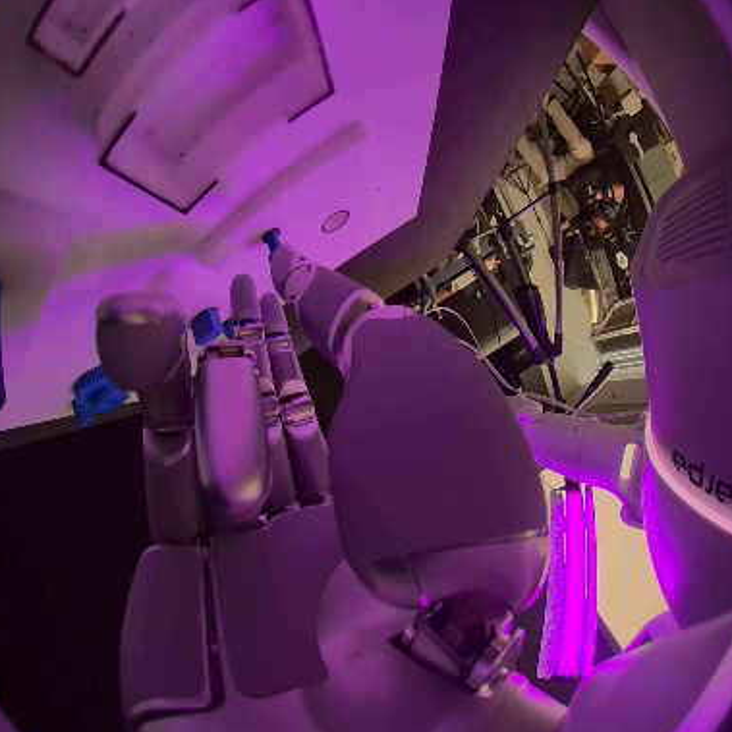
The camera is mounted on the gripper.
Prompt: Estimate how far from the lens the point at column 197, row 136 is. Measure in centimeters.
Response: 5.6 centimeters from the camera.

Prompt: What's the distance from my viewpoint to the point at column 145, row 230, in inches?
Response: Close to 3.4 inches.

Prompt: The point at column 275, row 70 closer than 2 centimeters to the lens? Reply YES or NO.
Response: NO

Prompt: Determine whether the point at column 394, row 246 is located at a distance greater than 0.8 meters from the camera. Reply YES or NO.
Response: NO

